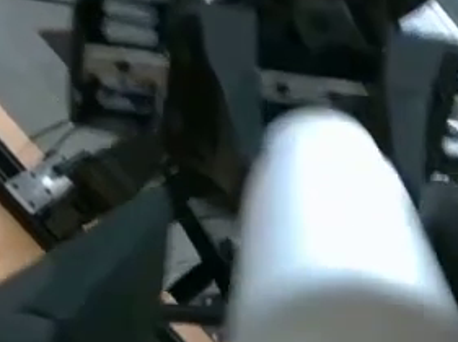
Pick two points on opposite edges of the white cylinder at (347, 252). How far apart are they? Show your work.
True size ≈ 3.4 cm
Edge pixels: (240, 252), (432, 252)
Size in the image = 432 - 240 = 192 px
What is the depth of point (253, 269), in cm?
9.0
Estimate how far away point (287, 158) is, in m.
0.120
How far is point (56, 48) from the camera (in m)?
4.075
